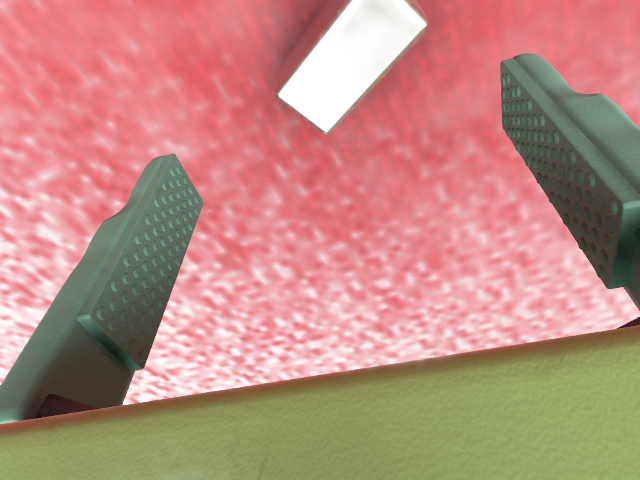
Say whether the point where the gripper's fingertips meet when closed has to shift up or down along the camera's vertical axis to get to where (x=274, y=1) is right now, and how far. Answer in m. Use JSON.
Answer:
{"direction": "up", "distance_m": 0.068}

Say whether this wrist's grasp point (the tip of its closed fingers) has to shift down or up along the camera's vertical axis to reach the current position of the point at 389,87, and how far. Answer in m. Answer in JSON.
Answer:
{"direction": "up", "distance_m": 0.040}

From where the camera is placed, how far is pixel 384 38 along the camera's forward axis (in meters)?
0.161

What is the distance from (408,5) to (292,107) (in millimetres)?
57

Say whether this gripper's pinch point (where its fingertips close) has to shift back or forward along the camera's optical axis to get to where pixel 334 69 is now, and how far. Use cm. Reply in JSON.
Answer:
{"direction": "forward", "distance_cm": 2.6}

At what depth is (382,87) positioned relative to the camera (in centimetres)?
20.8

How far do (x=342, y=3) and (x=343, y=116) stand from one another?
0.042 metres

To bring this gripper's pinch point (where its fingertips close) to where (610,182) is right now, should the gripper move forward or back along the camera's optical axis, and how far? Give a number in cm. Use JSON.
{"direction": "back", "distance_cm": 6.5}

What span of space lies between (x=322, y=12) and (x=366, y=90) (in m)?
0.039

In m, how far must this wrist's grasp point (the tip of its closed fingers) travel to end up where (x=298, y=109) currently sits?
0.045

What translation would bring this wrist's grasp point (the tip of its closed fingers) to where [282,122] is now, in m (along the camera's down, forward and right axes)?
(-0.027, 0.078, -0.024)

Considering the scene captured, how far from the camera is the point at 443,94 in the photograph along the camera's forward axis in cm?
21.0

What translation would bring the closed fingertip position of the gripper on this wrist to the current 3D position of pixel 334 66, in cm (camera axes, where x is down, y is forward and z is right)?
(-3.4, 2.6, 0.1)

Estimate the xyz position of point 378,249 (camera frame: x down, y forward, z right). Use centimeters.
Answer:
(0.6, 27.8, 3.7)

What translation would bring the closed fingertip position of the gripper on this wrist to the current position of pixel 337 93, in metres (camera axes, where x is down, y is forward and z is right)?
(-0.026, 0.033, 0.002)

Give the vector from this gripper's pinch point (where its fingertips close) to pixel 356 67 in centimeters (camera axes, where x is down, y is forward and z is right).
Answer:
(-3.4, 2.6, 0.9)

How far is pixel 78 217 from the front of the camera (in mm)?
264

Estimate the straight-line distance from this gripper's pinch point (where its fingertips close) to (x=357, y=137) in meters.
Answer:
0.087

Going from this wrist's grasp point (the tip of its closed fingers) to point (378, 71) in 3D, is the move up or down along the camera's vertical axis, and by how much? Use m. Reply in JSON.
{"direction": "up", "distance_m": 0.033}

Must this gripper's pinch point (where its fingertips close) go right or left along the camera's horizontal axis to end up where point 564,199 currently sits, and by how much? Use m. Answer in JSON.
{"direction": "right", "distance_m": 0.051}
